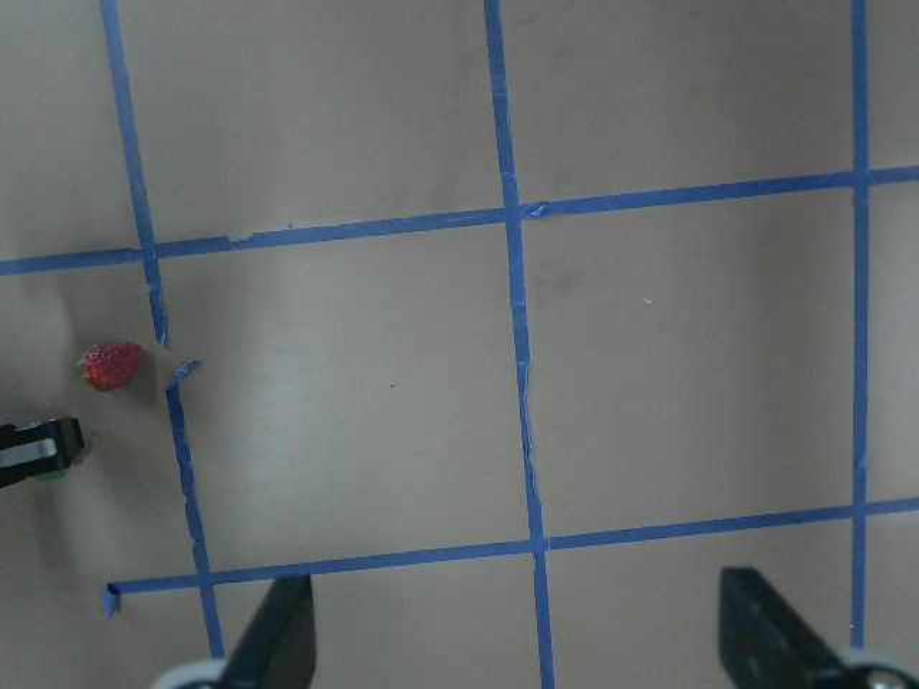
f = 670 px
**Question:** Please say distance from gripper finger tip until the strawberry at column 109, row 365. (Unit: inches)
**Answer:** 14.4 inches, roughly.

